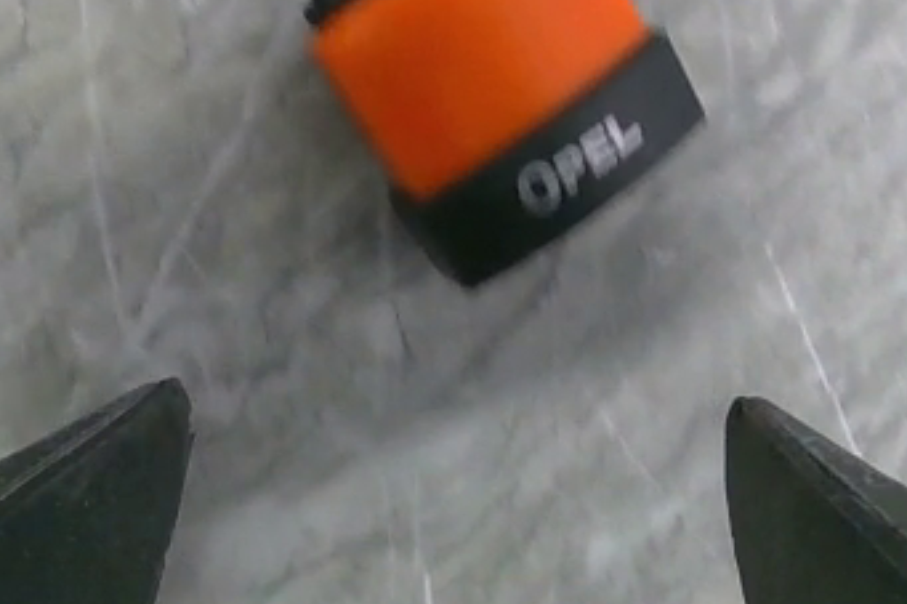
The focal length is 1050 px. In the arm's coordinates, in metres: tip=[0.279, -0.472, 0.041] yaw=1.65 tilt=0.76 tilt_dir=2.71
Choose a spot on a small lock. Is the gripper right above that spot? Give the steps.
Small lock: at (504, 75)
Spot straight below the gripper: (399, 364)
Offset right in the image ~ 0.008 m
Offset up in the image ~ 0.048 m
Image right, in the arm's axes = (cos(yaw), sin(yaw)) = (cos(1.65), sin(1.65)) = (-0.079, 0.997)
Image up, in the arm's axes = (-sin(yaw), cos(yaw)) = (-0.997, -0.079)
Move = offset right * image right + offset up * image up = 0.008 * (-0.079, 0.997) + 0.048 * (-0.997, -0.079) = (-0.048, 0.004) m
New position = tip + move = (0.279, -0.472) + (-0.048, 0.004) = (0.231, -0.468) m
Distance to move = sqrt((-0.048)**2 + 0.004**2) = 0.048 m
Lined up (within 0.02 m)? 0.048 >= 0.02, so no
